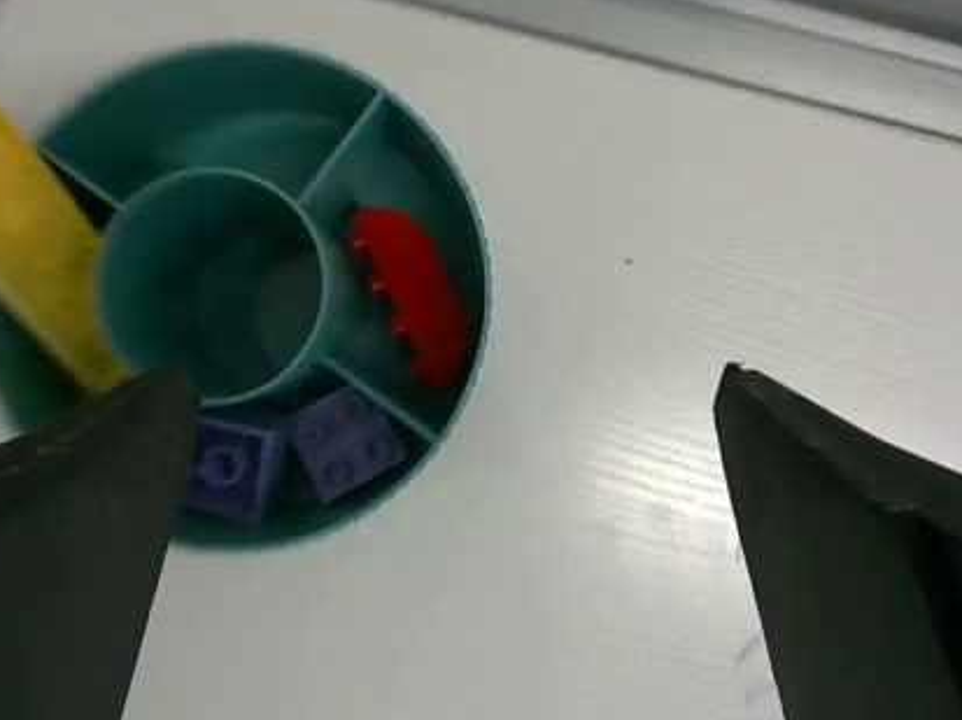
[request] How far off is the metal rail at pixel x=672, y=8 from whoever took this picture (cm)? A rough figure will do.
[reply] That's 39 cm.
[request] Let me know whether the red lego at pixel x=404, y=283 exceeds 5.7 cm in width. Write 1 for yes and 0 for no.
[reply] 0
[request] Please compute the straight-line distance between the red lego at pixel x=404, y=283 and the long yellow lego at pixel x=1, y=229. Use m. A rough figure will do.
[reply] Looks like 0.12 m.
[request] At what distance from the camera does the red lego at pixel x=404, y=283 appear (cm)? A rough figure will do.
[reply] 31 cm.
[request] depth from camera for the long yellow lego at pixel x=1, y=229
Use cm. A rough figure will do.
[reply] It's roughly 25 cm from the lens.
